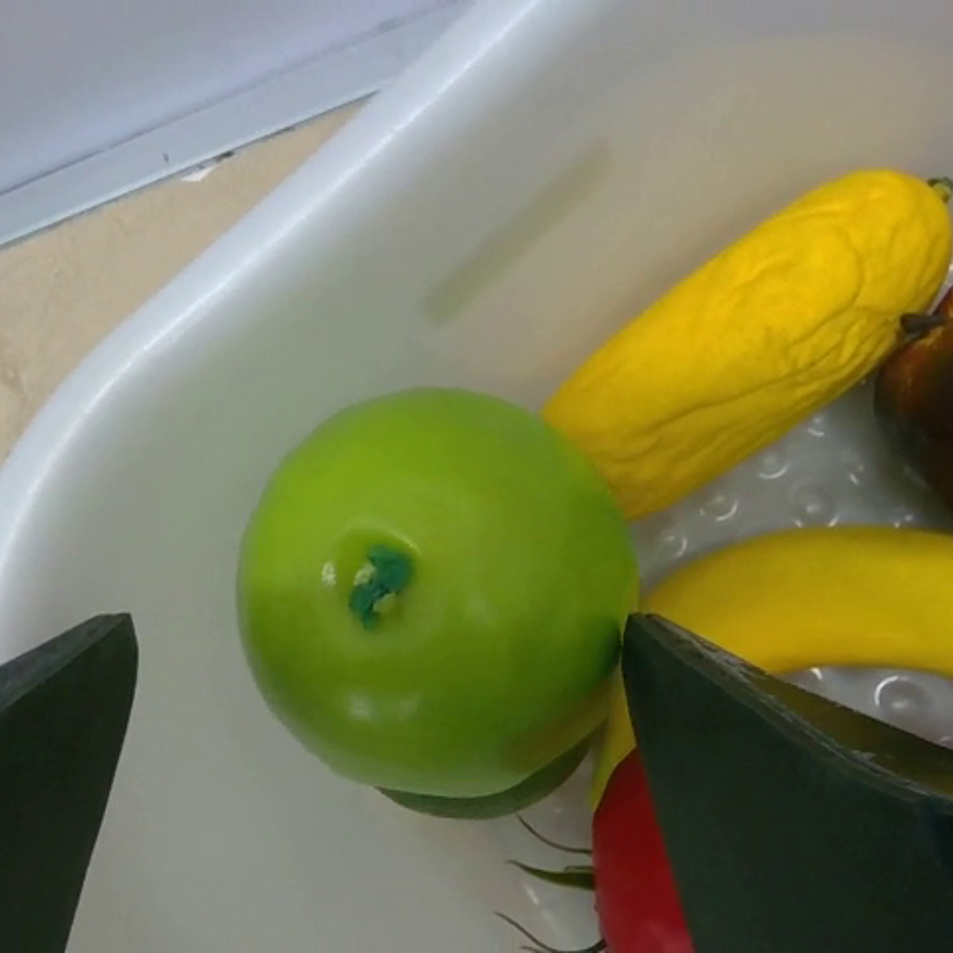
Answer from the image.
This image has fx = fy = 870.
If each half of the frame held a separate inventory, which half's inventory, right or left, would contain the white slotted basket near 185,398?
Left
If you sort the green apple near 439,588 and the bumpy yellow fruit near 767,328 by x ascending, which is at index 0, the green apple near 439,588 or the bumpy yellow fruit near 767,328?
The green apple
Asked which side of the bumpy yellow fruit near 767,328 the green apple near 439,588 is on, which answer would be a lie, right or left?
Right
Suppose the image is a map with north at the bottom. Is the smooth yellow banana near 918,618 north of the bumpy yellow fruit near 767,328?
Yes
